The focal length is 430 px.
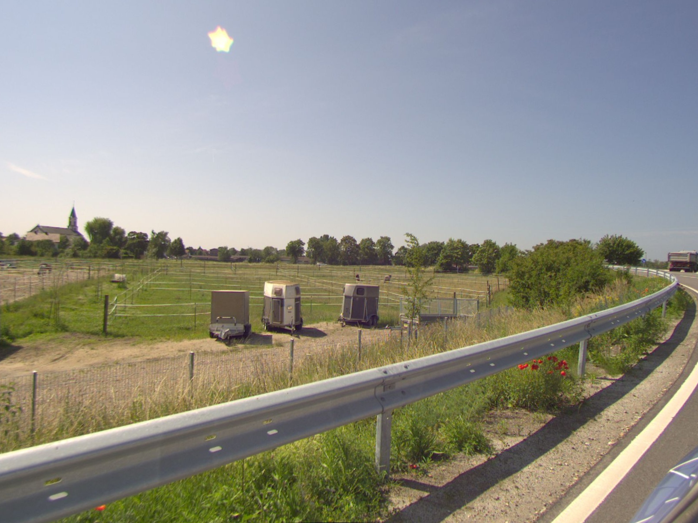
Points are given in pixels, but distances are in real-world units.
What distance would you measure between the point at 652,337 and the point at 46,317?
1111 inches

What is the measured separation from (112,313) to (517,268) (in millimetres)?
27409

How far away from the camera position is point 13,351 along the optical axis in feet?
54.2

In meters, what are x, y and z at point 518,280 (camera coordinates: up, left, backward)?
(-1.25, -11.49, -29.82)

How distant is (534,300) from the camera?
91.2 feet

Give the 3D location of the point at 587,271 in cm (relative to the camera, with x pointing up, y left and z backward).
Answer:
(-60, -1425, -2641)

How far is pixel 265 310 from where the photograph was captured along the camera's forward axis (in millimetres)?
26402

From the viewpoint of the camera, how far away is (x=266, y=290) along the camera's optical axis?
26354mm

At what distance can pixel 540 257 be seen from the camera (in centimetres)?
2984

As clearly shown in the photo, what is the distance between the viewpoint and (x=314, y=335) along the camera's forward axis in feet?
78.5

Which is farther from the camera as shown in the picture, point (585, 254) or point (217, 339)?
point (585, 254)

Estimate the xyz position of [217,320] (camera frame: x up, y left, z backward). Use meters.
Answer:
(-2.79, 6.46, -21.12)

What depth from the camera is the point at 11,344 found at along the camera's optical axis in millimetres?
17497

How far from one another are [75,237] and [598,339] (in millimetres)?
24565

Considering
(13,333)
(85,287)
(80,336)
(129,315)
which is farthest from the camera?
(85,287)

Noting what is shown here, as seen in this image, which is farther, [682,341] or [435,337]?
[435,337]

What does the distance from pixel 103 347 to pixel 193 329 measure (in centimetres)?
657

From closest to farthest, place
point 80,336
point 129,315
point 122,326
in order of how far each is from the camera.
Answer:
point 80,336 < point 122,326 < point 129,315

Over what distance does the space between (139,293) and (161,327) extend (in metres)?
20.5

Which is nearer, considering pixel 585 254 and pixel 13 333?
pixel 13 333

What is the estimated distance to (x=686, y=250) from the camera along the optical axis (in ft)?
210

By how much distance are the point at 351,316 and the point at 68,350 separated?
52.9ft

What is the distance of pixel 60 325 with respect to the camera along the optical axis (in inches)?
880
